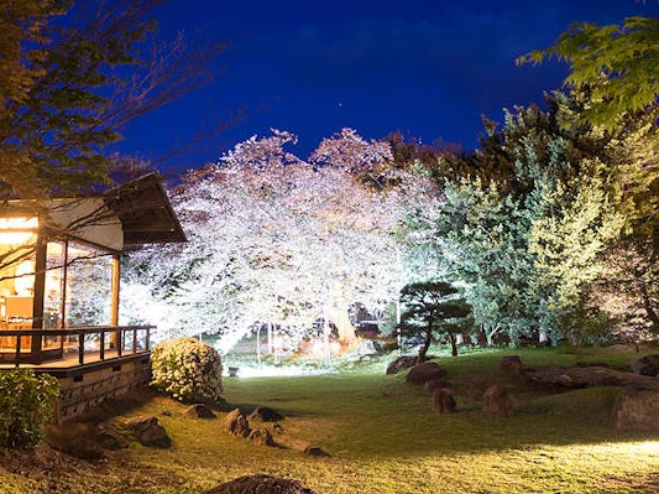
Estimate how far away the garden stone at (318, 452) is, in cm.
758.6
